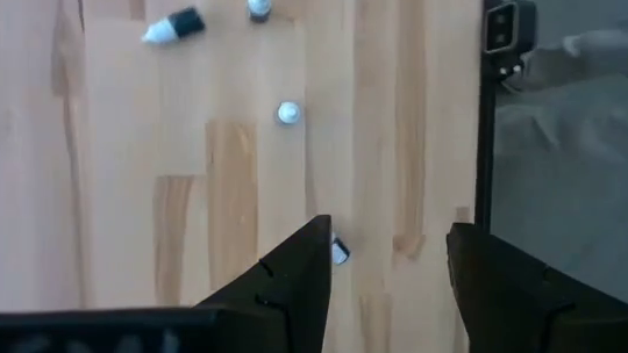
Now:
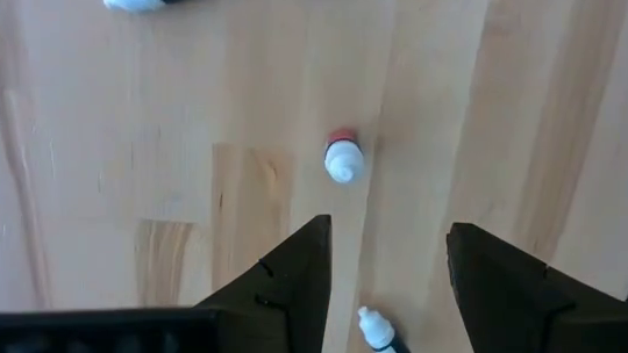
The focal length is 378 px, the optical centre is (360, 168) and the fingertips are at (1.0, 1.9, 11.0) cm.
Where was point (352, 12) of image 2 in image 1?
[281, 39]
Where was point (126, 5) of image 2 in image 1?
[156, 39]
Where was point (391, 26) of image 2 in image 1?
[303, 45]
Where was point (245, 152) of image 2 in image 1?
[226, 125]
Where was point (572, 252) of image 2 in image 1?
[435, 174]
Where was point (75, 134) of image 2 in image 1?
[115, 121]
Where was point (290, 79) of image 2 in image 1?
[250, 78]
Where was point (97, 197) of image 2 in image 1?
[127, 163]
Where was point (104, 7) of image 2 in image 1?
[140, 42]
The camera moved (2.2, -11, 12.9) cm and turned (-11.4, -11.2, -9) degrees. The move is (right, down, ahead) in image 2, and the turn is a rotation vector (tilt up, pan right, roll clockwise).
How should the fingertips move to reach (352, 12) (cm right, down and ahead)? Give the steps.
Match in image 1: (281, 39)
Lens distortion: small
With the camera's turn undone = (281, 39) rotated by (11.4, 11.2, 9) degrees = (381, -55)
Disparity in y = -55 − 12 = -67 px
Pixels from centre = -55 − 168 = -223 px
Depth = (focal length × move down − pixels from centre × move ahead) ÷ disparity = (378 × (-11) − (-223) × 12.9) ÷ (-67) = (-4158 − (-2876.7)) ÷ (-67) = -1281.3 ÷ (-67) = 19.1 cm
Right of the camera = (x − centre x) × depth ÷ focal length = (352 − 360) × 19.1 ÷ 378 = -0.4 cm
Down from the camera = (y − centre y) × depth ÷ focal length = (12 − 168) × 19.1 ÷ 378 = -7.9 cm
From the fingertips = (right, down, depth) − fingertips = (-0.4, -7.9, 19.1) − (1.0, 1.9, 11.0) = (-1.4, -9.8, 8.1) cm
Between the fingers? no
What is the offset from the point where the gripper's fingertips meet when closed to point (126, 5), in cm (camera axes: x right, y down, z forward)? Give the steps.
Match in image 1: (156, 39)
Lens distortion: small
With the camera's turn undone = (156, 39) rotated by (11.4, 11.2, 9) degrees = (257, -64)
Disparity in x = 257 − 126 = 131 px
Pixels from centre = 257 − 360 = -103 px
Depth = (focal length × move right − pixels from centre × move ahead) ÷ disparity = (378 × 2.2 − (-103) × 12.9) ÷ 131 = (831.6 − (-1328.7)) ÷ 131 = 2160.3 ÷ 131 = 16.5 cm
Right of the camera ≈ -10.4 cm
Down from the camera ≈ -7.3 cm
From the fingertips = (right, down, depth) − fingertips = (-10.4, -7.3, 16.5) − (1.0, 1.9, 11.0) = (-11.4, -9.2, 5.5) cm
Between the fingers? no
